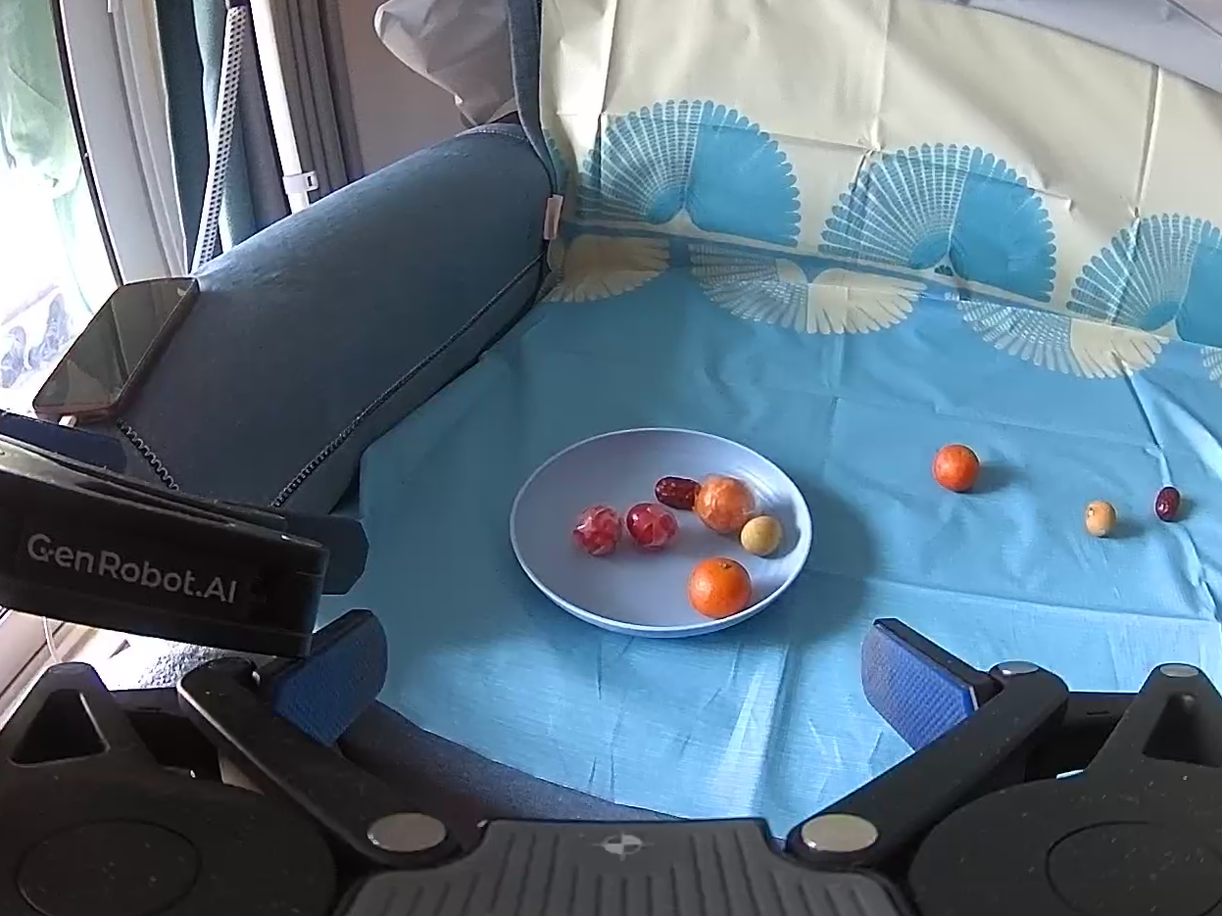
Operator: Judging by the image, how wide do you think the round pale-blue plate is in centimeters? A rough figure will do. Reply in plain English.
Robot: Maybe 20 centimetres.
Operator: Tell me the distance from the camera to the round pale-blue plate. (Unit: centimeters) A rough figure will do. Reply in plain English.
Robot: Its depth is about 45 centimetres.
Operator: Quick one: depth of the tan round fruit at pixel (x=759, y=537) in centimeters? A rough figure will do. Reply in plain English.
Robot: The depth is 47 centimetres.
